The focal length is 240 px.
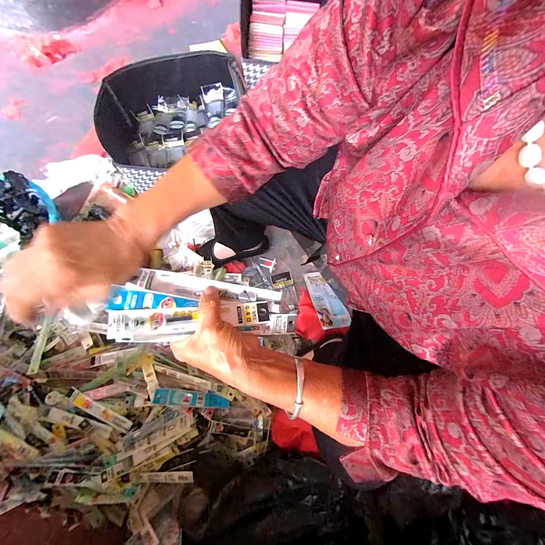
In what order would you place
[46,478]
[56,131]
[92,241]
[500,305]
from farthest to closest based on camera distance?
[56,131] > [46,478] > [92,241] > [500,305]

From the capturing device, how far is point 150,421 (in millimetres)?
596

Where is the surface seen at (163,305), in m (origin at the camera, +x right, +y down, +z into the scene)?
(-0.111, 0.034, 0.247)

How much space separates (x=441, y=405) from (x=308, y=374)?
0.116 meters

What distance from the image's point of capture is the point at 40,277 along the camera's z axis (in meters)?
0.192

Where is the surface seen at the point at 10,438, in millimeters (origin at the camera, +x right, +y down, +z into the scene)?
(-618, 391, 572)

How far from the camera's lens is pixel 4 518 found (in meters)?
0.543

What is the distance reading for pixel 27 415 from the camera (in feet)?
1.911

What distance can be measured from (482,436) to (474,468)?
0.085 ft

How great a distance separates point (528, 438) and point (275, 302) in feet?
0.728

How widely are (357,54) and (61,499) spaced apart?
1.012m

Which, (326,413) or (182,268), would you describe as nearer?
(326,413)

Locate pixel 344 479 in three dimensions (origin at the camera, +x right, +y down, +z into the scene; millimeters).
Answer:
(142, 411, 481)

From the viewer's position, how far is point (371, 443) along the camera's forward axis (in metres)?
0.221

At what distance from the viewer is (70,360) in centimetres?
62.4

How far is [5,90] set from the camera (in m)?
0.867

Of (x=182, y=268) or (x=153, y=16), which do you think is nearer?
(x=182, y=268)

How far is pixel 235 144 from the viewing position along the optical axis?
261 millimetres

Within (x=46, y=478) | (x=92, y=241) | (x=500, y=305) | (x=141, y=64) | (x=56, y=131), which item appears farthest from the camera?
(x=56, y=131)

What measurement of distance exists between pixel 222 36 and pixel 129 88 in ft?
1.495

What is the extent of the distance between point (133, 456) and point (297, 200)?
2.205 feet

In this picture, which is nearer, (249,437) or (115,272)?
(115,272)

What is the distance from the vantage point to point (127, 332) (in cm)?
22.7
